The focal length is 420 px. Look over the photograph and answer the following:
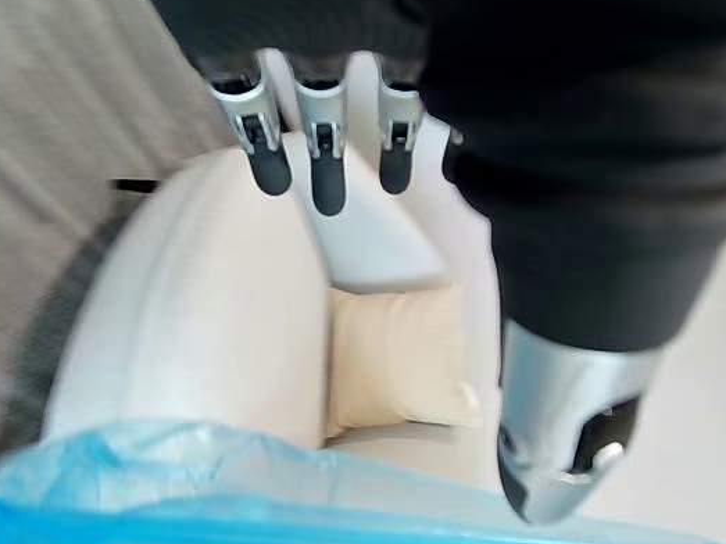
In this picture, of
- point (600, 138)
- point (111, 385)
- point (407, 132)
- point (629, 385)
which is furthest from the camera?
point (111, 385)

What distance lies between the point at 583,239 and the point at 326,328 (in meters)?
0.834

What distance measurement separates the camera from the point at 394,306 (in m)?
0.893

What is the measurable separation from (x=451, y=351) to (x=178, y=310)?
0.543m

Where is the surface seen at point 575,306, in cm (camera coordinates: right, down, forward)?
(3.1, 0.5, 6.0)

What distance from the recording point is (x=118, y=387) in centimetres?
48.3

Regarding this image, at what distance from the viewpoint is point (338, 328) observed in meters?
0.884

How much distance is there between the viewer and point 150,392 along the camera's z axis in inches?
18.95

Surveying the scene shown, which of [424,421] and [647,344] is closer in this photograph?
[647,344]

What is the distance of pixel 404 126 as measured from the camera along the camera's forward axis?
0.144 metres

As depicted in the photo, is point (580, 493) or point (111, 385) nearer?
point (580, 493)

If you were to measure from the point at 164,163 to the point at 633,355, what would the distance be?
36.47 inches

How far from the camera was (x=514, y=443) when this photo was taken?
0.087 m

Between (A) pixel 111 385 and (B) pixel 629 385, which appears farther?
(A) pixel 111 385

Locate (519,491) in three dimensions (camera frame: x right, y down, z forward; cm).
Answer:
(3.6, 5.0, 9.4)

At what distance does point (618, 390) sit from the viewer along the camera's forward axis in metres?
0.069

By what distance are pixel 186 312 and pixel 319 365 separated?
35.3cm

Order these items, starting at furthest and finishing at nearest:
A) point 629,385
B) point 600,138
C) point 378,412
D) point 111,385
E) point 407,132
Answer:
point 378,412 > point 111,385 > point 407,132 > point 629,385 > point 600,138

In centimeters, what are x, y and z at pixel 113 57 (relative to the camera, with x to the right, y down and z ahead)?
(-46.0, -39.6, 79.4)

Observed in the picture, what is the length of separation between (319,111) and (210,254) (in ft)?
1.621

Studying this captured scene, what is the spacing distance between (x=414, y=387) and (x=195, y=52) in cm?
83.2

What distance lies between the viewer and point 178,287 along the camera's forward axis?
55.1 centimetres

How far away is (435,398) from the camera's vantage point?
84.1cm
